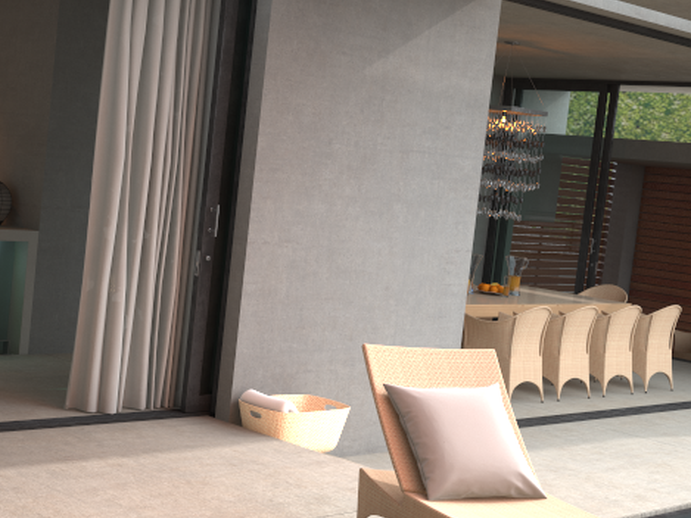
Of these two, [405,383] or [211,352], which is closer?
[405,383]

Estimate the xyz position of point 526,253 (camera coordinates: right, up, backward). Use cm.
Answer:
(232, 7, -1724)

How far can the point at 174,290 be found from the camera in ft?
25.5

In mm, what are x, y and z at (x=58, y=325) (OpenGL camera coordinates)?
(-2102, -492, -9388)

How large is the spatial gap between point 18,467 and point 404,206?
3520 millimetres

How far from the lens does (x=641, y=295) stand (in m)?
20.3

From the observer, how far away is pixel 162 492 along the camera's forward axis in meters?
6.03

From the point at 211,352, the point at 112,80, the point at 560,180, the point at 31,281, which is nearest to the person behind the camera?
the point at 112,80

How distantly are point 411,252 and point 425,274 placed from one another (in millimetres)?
219

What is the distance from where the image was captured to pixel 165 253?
25.7ft

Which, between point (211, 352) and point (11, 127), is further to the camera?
point (11, 127)

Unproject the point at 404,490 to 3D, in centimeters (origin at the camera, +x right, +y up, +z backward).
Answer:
(24, -96, -543)

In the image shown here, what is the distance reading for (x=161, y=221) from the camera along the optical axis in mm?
7677

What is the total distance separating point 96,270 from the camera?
7.44 meters

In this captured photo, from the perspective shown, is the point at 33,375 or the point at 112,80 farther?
the point at 33,375

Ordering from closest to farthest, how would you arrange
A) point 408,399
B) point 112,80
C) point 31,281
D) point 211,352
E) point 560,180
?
point 408,399 → point 112,80 → point 211,352 → point 31,281 → point 560,180

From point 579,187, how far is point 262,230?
31.5ft

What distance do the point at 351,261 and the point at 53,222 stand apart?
7.57 ft

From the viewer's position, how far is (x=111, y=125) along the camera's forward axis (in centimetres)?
739

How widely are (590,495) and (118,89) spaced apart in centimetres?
388

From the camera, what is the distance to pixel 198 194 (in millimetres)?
7874

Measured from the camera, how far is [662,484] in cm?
897

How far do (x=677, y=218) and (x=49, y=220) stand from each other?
505 inches
